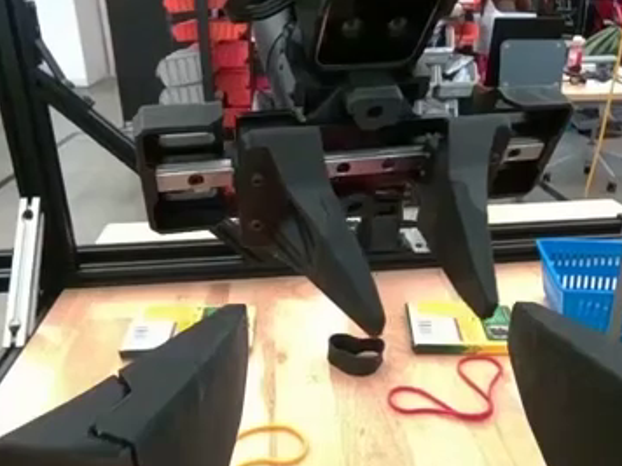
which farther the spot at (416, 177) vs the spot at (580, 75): The spot at (580, 75)
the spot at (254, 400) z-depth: 45.2 cm
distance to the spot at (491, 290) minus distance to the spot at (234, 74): -233.4 cm
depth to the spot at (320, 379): 47.2 cm
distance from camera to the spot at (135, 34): 363.1 cm
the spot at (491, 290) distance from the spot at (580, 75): 238.4 cm
